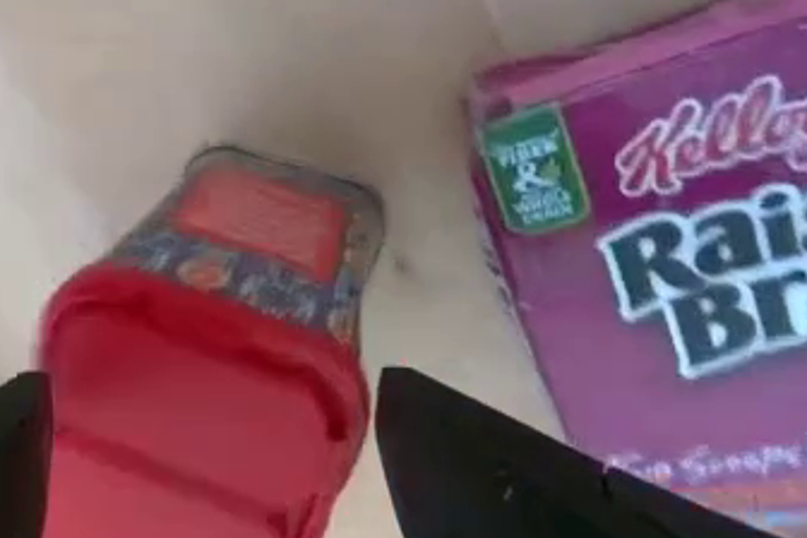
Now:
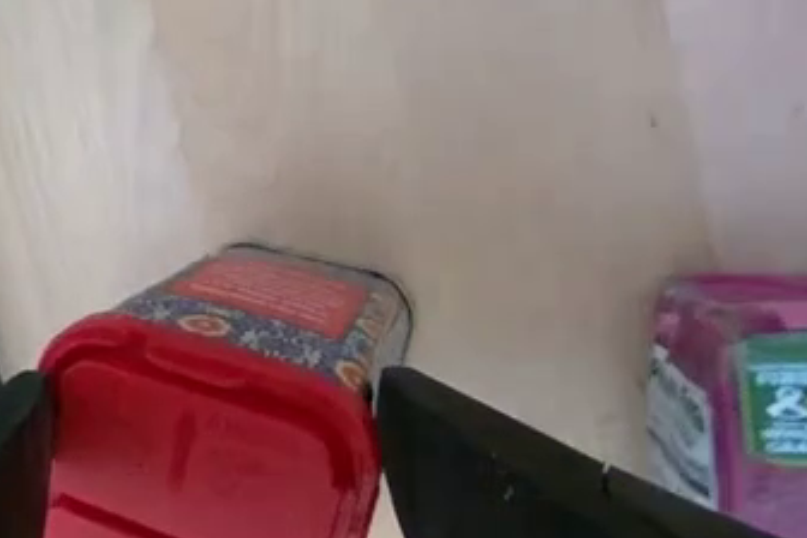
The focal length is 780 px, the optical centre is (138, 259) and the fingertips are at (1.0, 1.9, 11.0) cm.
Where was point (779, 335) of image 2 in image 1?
[508, 117]
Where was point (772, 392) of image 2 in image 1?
[514, 170]
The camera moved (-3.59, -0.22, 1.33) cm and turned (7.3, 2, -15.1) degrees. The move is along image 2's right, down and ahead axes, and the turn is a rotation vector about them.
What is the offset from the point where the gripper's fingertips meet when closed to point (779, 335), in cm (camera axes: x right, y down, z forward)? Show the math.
In image 1: (508, 117)
Lens distortion: small
Without the rotation = (508, 117) rotated by (-7.3, -2, 15.1) degrees = (484, 313)
Shift in x = 484 - 779 = -295 px
Pixels from centre = 484 - 138 = 346 px
Depth = (focal length * move right - pixels from centre * move ahead) / shift = (780 * (-3.59) - 346 * 1.33) / (-295) = (-2800.2 - 460.18) / (-295) = -3260.38 / (-295) = 11.1 cm
Right of the camera ≈ 9.3 cm
Down from the camera ≈ 1.1 cm
From the fingertips = (right, down, depth) - fingertips = (9.3, 1.1, 11.1) - (1.0, 1.9, 11.0) = (8.3, -0.8, 0.1) cm
Between the fingers? no
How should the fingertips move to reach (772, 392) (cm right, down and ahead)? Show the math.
In image 1: (514, 170)
Lens distortion: small
Without the rotation = (514, 170) rotated by (-7.3, -2, 15.1) degrees = (479, 365)
Shift in x = 479 - 772 = -293 px
Pixels from centre = 479 - 138 = 341 px
Depth = (focal length * move right - pixels from centre * move ahead) / shift = (780 * (-3.59) - 341 * 1.33) / (-293) = (-2800.2 - 453.53) / (-293) = -3253.73 / (-293) = 11.1 cm
Right of the camera ≈ 9.2 cm
Down from the camera ≈ 1.9 cm
From the fingertips = (right, down, depth) - fingertips = (9.2, 1.9, 11.1) - (1.0, 1.9, 11.0) = (8.2, 0.0, 0.1) cm
Between the fingers? no
